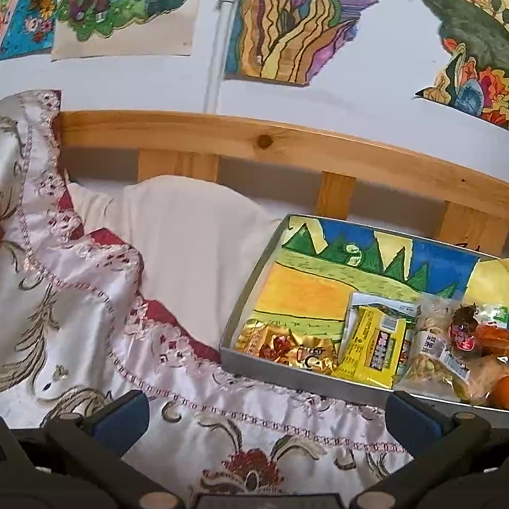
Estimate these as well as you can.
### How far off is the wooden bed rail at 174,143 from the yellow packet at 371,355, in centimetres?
Roughly 37.2 centimetres in a straight line.

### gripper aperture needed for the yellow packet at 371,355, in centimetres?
My estimate is 5.0 centimetres.

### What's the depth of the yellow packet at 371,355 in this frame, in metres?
About 0.324 metres from the camera.

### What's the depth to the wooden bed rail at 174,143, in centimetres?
Approximately 46.2 centimetres.

